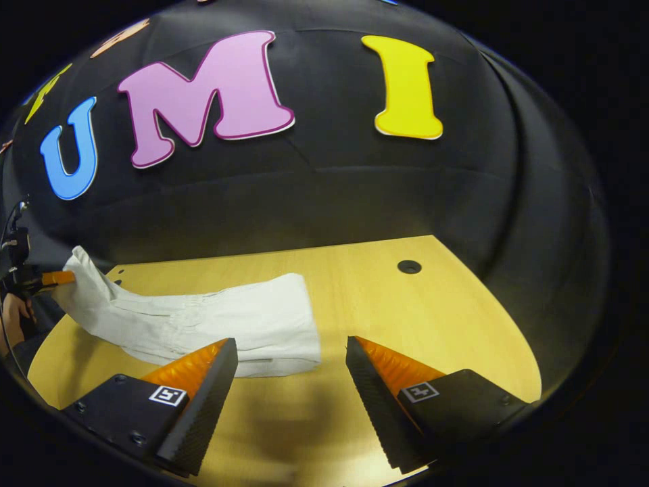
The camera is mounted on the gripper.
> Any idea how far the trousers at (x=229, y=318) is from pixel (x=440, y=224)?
About 572 millimetres, straight-line.
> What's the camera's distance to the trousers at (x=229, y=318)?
Maybe 347 millimetres.
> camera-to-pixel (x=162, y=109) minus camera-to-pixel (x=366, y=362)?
Around 160 millimetres deeper.
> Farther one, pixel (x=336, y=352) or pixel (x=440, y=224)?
Probably pixel (x=440, y=224).
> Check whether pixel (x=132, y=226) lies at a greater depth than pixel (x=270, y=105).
yes
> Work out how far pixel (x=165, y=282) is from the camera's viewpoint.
469 millimetres or so.
